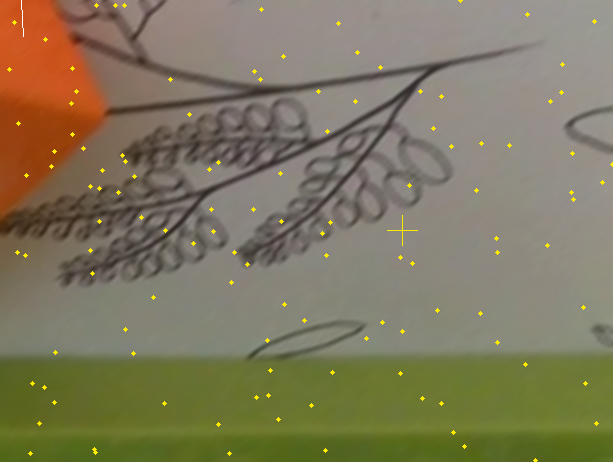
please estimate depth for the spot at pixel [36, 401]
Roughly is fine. 8 cm
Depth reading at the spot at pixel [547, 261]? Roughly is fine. 8 cm
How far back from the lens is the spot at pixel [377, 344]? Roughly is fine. 8 cm
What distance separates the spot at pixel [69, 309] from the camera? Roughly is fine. 8 cm
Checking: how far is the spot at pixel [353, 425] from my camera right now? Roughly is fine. 8 cm
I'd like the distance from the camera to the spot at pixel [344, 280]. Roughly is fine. 8 cm
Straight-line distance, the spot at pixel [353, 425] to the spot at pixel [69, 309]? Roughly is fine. 3 cm
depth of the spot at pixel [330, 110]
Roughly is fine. 7 cm
